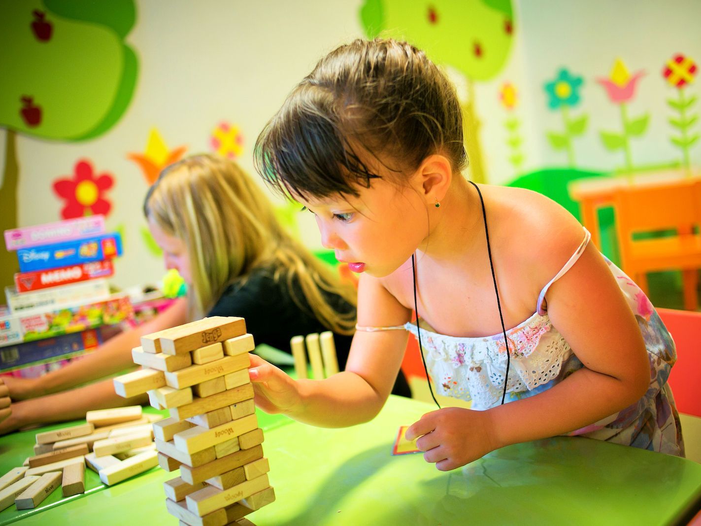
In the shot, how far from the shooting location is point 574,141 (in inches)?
152

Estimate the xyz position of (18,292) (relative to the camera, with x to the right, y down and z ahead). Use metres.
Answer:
(-0.81, 0.07, 1.44)

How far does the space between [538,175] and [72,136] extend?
9.49 ft

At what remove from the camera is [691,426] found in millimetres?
1656

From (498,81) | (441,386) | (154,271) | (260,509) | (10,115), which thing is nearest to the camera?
(260,509)

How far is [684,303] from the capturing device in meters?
3.19

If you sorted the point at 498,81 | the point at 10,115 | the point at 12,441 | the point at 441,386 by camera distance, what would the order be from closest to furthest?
the point at 441,386, the point at 12,441, the point at 10,115, the point at 498,81

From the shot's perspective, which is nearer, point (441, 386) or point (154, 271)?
point (441, 386)

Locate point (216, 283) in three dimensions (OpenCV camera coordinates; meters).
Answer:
(-0.33, 0.05, 1.48)

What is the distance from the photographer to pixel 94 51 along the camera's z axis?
2134mm

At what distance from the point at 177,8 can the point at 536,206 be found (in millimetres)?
2073

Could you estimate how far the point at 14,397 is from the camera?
4.24ft

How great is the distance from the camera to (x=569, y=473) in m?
0.67

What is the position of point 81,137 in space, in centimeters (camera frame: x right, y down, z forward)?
(-97, -45, 214)

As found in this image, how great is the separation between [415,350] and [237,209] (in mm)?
571

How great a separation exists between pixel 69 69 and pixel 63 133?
22 cm

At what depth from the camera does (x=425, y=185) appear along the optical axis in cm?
72

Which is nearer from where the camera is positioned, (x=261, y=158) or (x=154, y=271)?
(x=261, y=158)

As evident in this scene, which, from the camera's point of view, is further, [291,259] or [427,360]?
[291,259]

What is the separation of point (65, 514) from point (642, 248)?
9.85 feet

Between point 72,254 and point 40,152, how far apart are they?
77 cm

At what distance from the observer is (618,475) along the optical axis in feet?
2.13

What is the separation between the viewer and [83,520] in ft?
2.50
